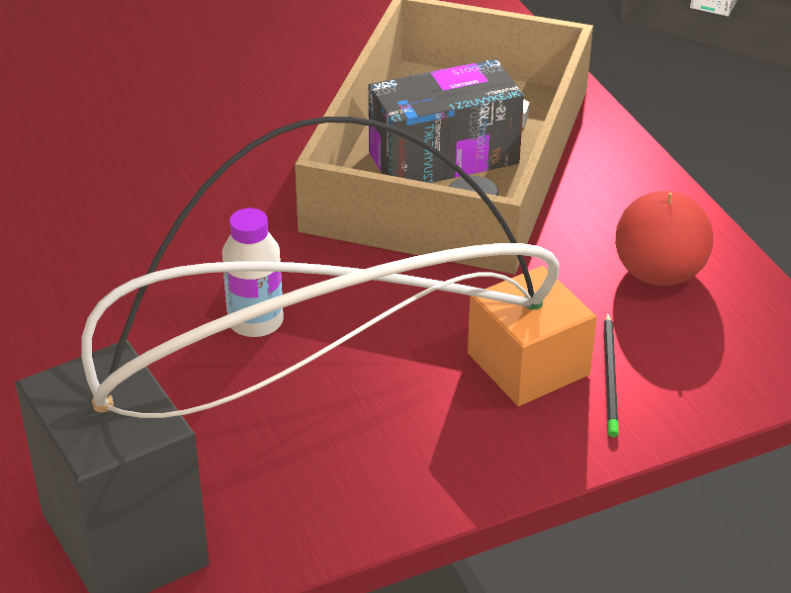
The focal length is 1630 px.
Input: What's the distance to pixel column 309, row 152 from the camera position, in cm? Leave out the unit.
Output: 142
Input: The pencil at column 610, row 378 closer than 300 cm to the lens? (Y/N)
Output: Y
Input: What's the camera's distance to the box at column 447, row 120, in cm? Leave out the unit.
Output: 147
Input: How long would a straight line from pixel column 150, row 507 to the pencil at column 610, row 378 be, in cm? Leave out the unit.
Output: 40
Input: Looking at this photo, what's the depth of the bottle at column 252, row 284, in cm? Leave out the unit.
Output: 131
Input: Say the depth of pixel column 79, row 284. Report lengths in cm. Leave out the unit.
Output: 140
